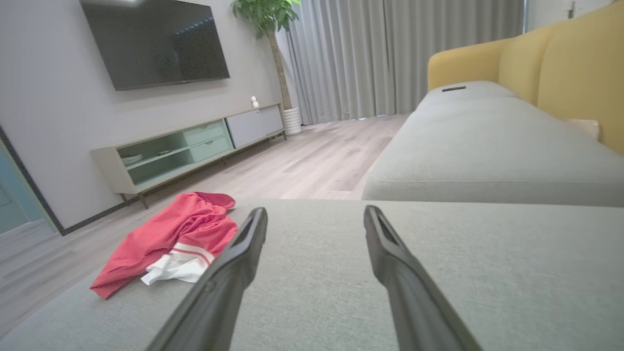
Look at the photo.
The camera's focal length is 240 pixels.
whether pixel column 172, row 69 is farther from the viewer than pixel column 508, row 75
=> yes
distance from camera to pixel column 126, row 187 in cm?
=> 174
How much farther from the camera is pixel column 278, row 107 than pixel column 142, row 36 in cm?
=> 119
